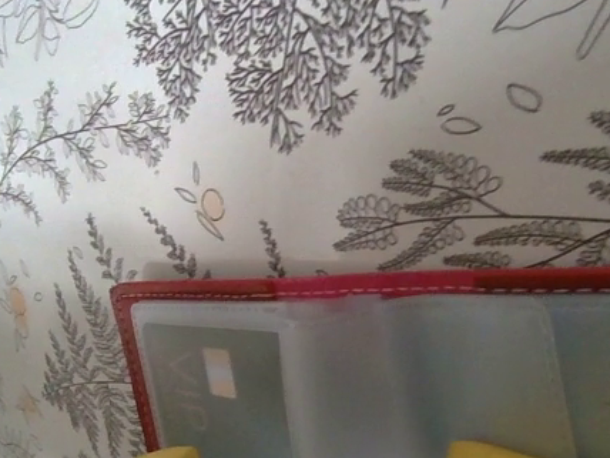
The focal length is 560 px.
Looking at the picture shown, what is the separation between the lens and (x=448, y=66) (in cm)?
8.6

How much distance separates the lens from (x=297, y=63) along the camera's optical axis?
0.344ft

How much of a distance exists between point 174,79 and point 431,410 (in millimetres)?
90

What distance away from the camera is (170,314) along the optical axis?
0.411ft

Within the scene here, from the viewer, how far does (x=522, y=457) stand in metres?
0.080

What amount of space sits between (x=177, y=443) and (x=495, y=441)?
0.261 feet

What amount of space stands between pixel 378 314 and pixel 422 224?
1.7cm

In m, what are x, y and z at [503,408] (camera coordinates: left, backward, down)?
(-0.031, -0.084, 0.028)

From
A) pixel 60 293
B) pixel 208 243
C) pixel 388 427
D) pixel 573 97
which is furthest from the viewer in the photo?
pixel 60 293

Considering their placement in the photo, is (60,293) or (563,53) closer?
(563,53)

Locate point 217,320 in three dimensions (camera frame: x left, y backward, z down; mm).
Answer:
(18, -115, 19)

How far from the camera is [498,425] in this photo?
0.086m

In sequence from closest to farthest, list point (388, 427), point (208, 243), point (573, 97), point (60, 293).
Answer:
point (573, 97) → point (388, 427) → point (208, 243) → point (60, 293)

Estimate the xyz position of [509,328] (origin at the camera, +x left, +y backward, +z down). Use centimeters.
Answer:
(-3.1, -8.2, 1.5)

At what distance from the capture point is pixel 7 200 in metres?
0.200

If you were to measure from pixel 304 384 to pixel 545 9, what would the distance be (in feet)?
0.233

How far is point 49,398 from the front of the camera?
20.8 cm

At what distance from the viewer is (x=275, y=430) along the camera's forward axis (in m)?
0.110

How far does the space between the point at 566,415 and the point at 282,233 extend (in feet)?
0.201

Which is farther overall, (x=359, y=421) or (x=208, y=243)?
(x=208, y=243)

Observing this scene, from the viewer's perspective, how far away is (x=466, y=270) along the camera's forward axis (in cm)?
8.8

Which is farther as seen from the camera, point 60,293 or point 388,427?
point 60,293
